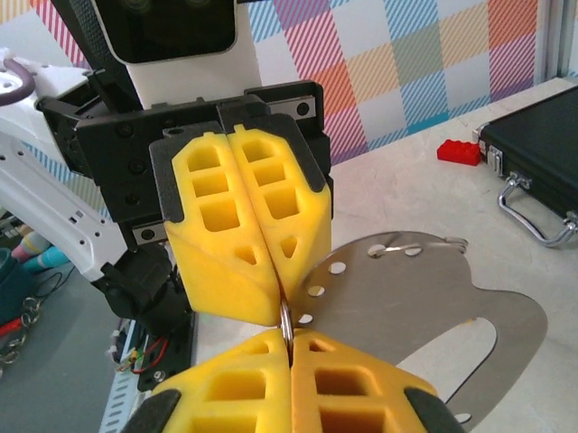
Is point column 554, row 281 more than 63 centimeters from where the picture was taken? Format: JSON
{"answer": false}
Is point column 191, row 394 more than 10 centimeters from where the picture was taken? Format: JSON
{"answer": false}
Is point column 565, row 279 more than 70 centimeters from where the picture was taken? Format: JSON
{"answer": false}
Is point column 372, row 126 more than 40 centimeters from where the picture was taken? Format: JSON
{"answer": true}
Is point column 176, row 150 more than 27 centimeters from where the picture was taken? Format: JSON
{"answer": false}
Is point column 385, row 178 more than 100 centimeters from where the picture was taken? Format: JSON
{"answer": false}
